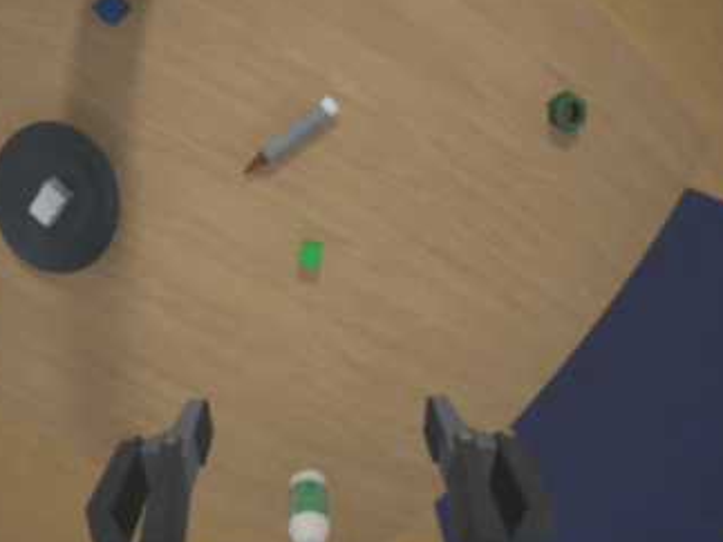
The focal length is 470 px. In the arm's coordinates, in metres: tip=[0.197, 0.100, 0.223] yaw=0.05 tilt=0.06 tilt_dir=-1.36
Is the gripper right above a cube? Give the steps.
Cube: pixel (310, 254)
Going straight down, the gripper lands at: (312, 225)
Error right in the image ≈ -0.003 m
Error up in the image ≈ -0.020 m
Image right, in the arm's axes = (cos(yaw), sin(yaw)) = (cos(0.05), sin(0.05)) = (0.999, 0.050)
Image up, in the arm's axes = (-sin(yaw), cos(yaw)) = (-0.050, 0.999)
Move = error right · image right + error up · image up = -0.003 · (0.999, 0.050) + (-0.020) · (-0.050, 0.999) = (-0.002, -0.020) m
Target = tip + move = (0.197, 0.100) + (-0.002, -0.020) = (0.195, 0.080) m
Length of the move = √((-0.002)² + (-0.020)²) = 0.02010 m
Lined up (within 0.02 m)? 0.02010 ≥ 0.02, so no
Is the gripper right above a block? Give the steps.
Block: pixel (50, 202)
Going straight down, the gripper lands at: (312, 225)
Error right in the image ≈ -0.238 m
Error up in the image ≈ 0.036 m
Image right, in the arm's axes = (cos(yaw), sin(yaw)) = (cos(0.05), sin(0.05)) = (0.999, 0.050)
Image up, in the arm's axes = (-sin(yaw), cos(yaw)) = (-0.050, 0.999)
Move = error right · image right + error up · image up = -0.238 · (0.999, 0.050) + 0.036 · (-0.050, 0.999) = (-0.240, 0.024) m
Target = tip + move = (0.197, 0.100) + (-0.240, 0.024) = (-0.043, 0.124) m
Length of the move = √((-0.240)² + 0.024²) = 0.241 m
Lined up (within 0.02 m)? 0.241 ≥ 0.02, so no
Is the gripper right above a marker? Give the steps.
Marker: pixel (294, 133)
Going straight down, the gripper lands at: (312, 225)
Error right in the image ≈ -0.015 m
Error up in the image ≈ 0.083 m
Image right, in the arm's axes = (cos(yaw), sin(yaw)) = (cos(0.05), sin(0.05)) = (0.999, 0.050)
Image up, in the arm's axes = (-sin(yaw), cos(yaw)) = (-0.050, 0.999)
Move = error right · image right + error up · image up = -0.015 · (0.999, 0.050) + 0.083 · (-0.050, 0.999) = (-0.019, 0.082) m
Target = tip + move = (0.197, 0.100) + (-0.019, 0.082) = (0.178, 0.182) m
Length of the move = √((-0.019)² + 0.082²) = 0.084 m
Lined up (within 0.02 m)? 0.084 ≥ 0.02, so no
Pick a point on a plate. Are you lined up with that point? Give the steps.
Plate: pixel (79, 213)
Going straight down, the gripper lands at: (312, 225)
Error right in the image ≈ -0.218 m
Error up in the image ≈ 0.019 m
Image right, in the arm's axes = (cos(yaw), sin(yaw)) = (cos(0.05), sin(0.05)) = (0.999, 0.050)
Image up, in the arm's axes = (-sin(yaw), cos(yaw)) = (-0.050, 0.999)
Move = error right · image right + error up · image up = -0.218 · (0.999, 0.050) + 0.019 · (-0.050, 0.999) = (-0.219, 0.008) m
Target = tip + move = (0.197, 0.100) + (-0.219, 0.008) = (-0.022, 0.108) m
Length of the move = √((-0.219)² + 0.008²) = 0.219 m
Lined up (within 0.02 m)? 0.219 ≥ 0.02, so no
